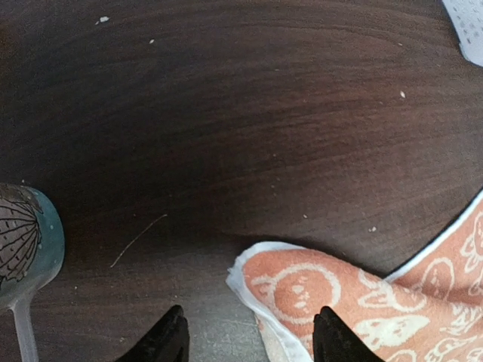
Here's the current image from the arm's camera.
Reaching the orange towel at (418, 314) means the fingers travel 5 inches right, 3 inches down and 1 inch forward.
